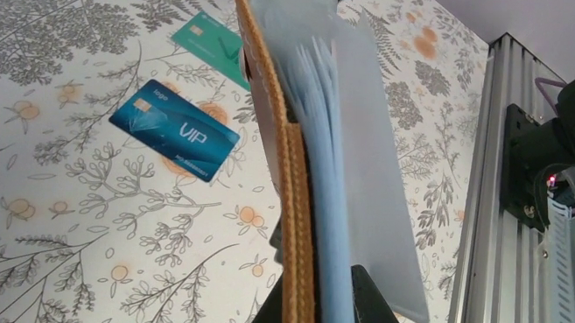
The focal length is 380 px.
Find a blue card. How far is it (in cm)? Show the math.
Position in the image: (158, 118)
Opposite edges: (130, 99), (223, 160)
Size in the image = sqrt((223 - 130)^2 + (160 - 99)^2) = 111 px
Real size ≈ 8.5 cm
Depth = focal length * real size / size in the image = 380 * 8.5 / 111 = 29.1 cm
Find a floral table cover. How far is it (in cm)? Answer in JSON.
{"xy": [109, 252], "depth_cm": 23.3}
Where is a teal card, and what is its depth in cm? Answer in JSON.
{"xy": [205, 38], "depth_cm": 35.3}
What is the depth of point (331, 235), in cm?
7.0
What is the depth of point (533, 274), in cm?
41.0
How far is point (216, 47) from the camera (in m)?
0.354
